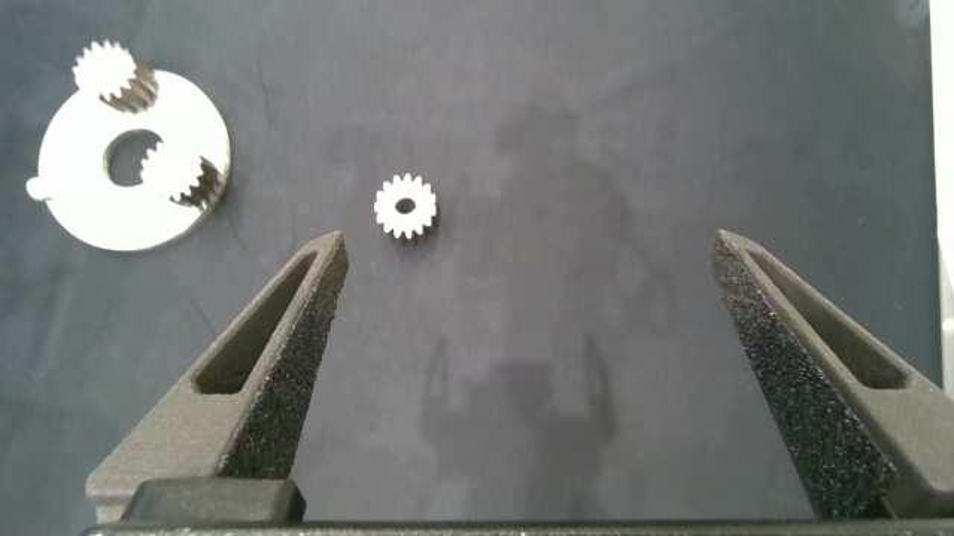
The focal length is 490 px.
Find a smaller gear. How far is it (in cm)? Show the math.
Position in the image: (403, 207)
Edges: (406, 174), (406, 238)
Apparent size = 238 - 174 = 64 px
True size ≈ 4.4 cm
Distance from the camera = focal length · true size / apparent size = 490 · 4.4 / 64 = 33.7 cm
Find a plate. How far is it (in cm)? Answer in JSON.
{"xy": [90, 209], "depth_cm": 35.2}
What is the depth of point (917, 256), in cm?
33.4
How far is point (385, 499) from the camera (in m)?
0.32
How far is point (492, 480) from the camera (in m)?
0.32
